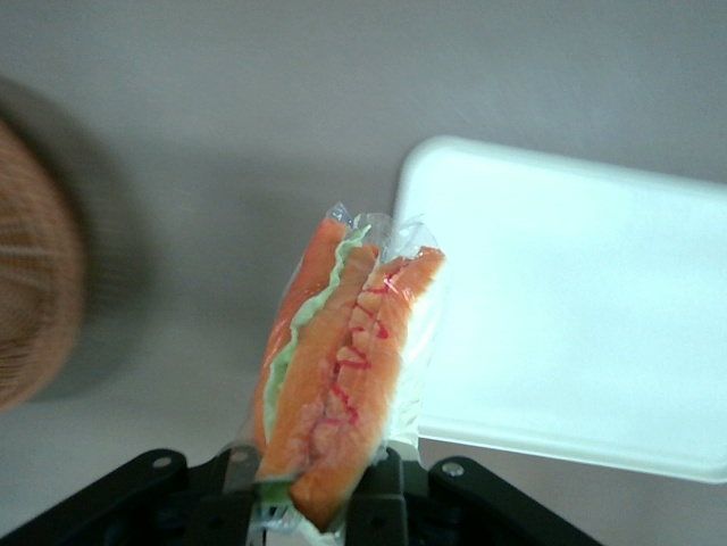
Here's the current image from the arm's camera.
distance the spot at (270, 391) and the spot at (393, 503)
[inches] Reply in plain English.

Measured point to point, the spot at (270, 391) and the spot at (393, 503) are 1.9 in apart.

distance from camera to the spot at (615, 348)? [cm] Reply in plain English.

The spot at (615, 348) lies at roughly 39.0 cm from the camera.

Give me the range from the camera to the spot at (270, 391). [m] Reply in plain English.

The spot at (270, 391) has a depth from the camera of 0.122 m.

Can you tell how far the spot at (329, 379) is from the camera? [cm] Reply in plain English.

Along the camera's viewing axis, the spot at (329, 379) is 11.9 cm out.

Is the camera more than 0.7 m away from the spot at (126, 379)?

No

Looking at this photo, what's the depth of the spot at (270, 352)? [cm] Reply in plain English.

The spot at (270, 352) sits 13.6 cm from the camera.

